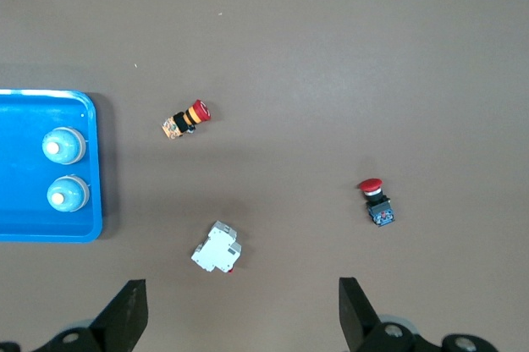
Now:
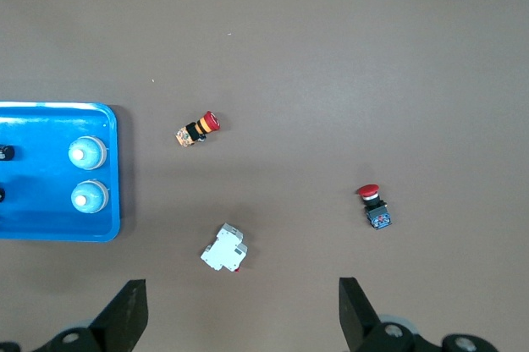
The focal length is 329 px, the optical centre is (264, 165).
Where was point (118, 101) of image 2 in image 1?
[97, 88]
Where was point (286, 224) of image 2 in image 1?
[283, 221]
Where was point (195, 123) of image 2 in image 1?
[183, 113]
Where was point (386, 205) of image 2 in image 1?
[389, 200]
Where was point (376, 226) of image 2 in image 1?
[378, 223]
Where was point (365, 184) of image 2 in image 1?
[367, 178]
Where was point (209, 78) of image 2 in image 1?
[198, 63]
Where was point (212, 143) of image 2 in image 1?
[201, 135]
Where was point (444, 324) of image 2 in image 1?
[445, 324]
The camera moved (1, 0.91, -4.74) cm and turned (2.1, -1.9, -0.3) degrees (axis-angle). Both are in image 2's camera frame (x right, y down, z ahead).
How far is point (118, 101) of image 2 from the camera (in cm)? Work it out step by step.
Same point in image 1: (97, 88)
Lens distortion: small
Without the rotation = (97, 88) rotated by (-2.1, 1.9, 0.3) degrees = (112, 101)
Shift in x = 112 - 118 = -6 px, too small to triangulate
Depth ~ 62.1 cm
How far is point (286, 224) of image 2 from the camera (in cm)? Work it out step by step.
Same point in image 1: (283, 221)
Lens distortion: small
Without the rotation = (283, 221) rotated by (-2.1, 1.9, 0.3) degrees = (294, 234)
Shift in y = 234 - 224 = 10 px
Pixels from centre = 234 - 165 = 69 px
Depth = (focal length * move down - pixels from centre * move ahead) / shift = (329 * 0.91 - 69 * (-4.74)) / 10 = (299.39 - (-327.06)) / 10 = 626.45 / 10 = 62.6 cm
